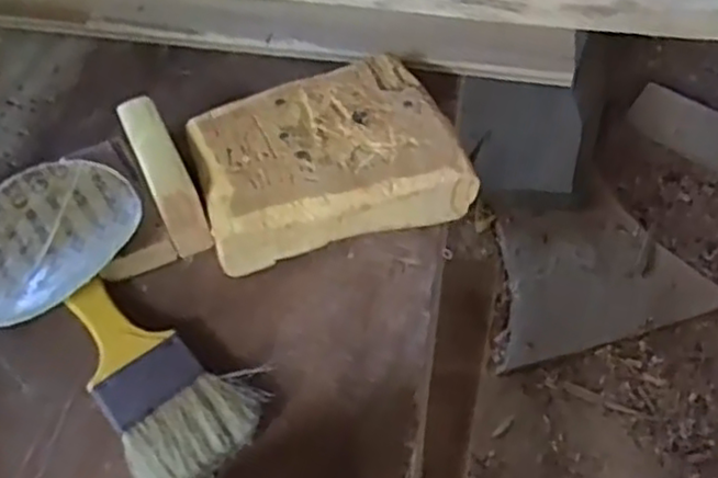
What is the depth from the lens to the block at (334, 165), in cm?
40.5
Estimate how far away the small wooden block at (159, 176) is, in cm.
39.5
